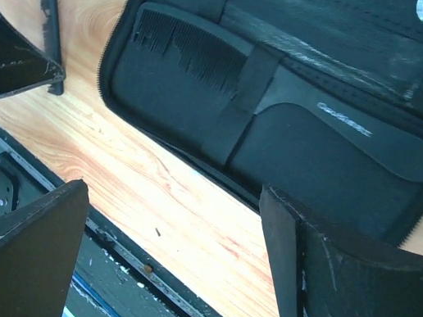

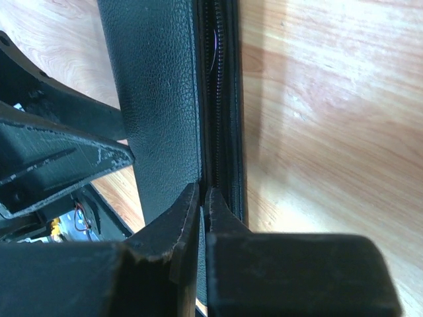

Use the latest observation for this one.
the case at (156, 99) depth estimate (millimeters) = 159
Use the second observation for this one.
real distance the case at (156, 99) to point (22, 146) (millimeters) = 85
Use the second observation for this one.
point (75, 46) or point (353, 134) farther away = point (75, 46)
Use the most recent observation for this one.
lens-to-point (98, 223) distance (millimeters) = 488
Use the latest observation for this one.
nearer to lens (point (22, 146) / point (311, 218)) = point (311, 218)
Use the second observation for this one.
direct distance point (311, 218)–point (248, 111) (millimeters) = 62
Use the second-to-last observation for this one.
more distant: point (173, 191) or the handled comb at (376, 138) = point (173, 191)
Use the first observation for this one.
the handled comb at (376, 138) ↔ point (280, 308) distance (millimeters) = 106
